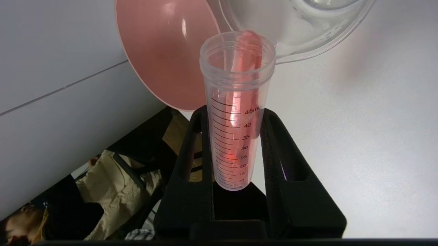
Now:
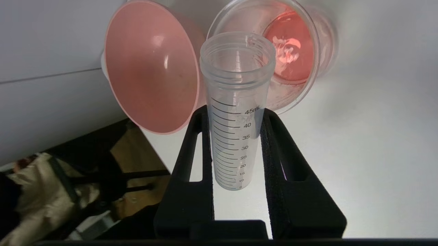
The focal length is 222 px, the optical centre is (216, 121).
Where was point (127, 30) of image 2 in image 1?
[135, 5]
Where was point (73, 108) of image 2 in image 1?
[115, 104]
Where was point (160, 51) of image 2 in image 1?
[175, 20]
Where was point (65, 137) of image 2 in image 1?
[117, 133]
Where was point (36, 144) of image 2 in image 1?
[94, 143]
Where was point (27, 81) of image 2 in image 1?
[65, 86]
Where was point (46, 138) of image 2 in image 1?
[101, 137]
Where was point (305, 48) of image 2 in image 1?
out of view
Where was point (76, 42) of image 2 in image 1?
[95, 36]
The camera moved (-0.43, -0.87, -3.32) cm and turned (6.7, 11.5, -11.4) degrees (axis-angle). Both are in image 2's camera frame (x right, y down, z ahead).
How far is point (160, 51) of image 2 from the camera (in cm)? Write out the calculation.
In image 1: (175, 20)
Lens distortion: small
Corrected for the turn = (175, 20) rotated by (-6.7, -11.5, 11.4) degrees = (149, 35)
Shift in y = 35 − 51 = -16 px
Pixels from centre = 35 − 121 = -86 px
Depth = (focal length × move down − pixels from centre × move ahead) ÷ shift = (222 × (-0.87) − (-86) × (-3.32)) ÷ (-16) = (-193.14 − 285.52) ÷ (-16) = -478.66 ÷ (-16) = 29.9 cm
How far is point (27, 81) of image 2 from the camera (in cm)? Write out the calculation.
In image 1: (65, 86)
Lens distortion: small
Corrected for the turn = (65, 86) rotated by (-6.7, -11.5, 11.4) degrees = (3, 70)
Shift in x = 3 − 27 = -24 px
Pixels from centre = 3 − 216 = -213 px
Depth = (focal length × move right − pixels from centre × move ahead) ÷ shift = (222 × (-0.43) − (-213) × (-3.32)) ÷ (-24) = (-95.46 − 707.16) ÷ (-24) = -802.62 ÷ (-24) = 33.4 cm
